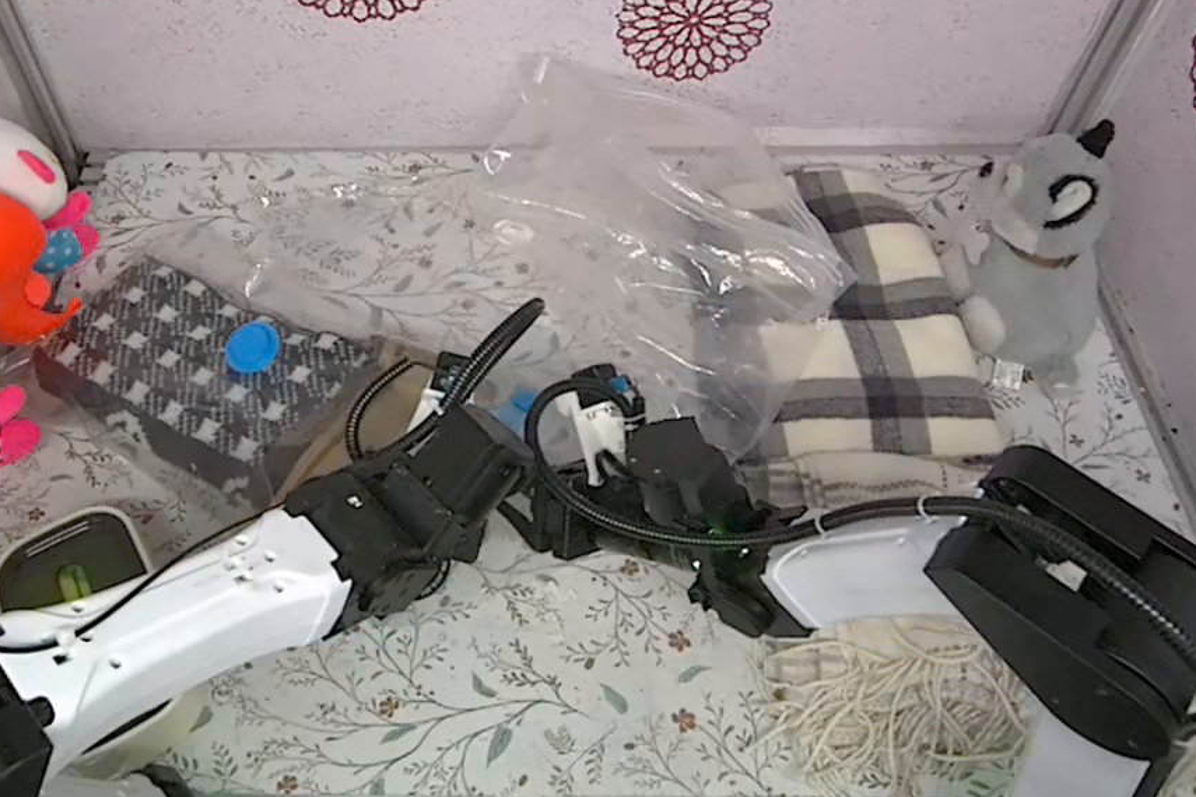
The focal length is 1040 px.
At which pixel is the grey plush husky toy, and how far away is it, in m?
(1012, 288), 0.987 m
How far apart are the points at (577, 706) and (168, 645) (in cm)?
45.0
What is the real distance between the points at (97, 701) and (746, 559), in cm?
42.1
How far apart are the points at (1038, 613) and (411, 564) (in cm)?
32.8
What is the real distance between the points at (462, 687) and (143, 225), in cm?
62.5
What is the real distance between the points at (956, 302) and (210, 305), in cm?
74.8
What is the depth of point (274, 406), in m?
0.946
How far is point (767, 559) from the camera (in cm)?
67.9
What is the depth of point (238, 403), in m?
0.947
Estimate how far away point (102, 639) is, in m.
0.474
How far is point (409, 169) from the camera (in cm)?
122.5
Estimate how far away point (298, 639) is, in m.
0.565
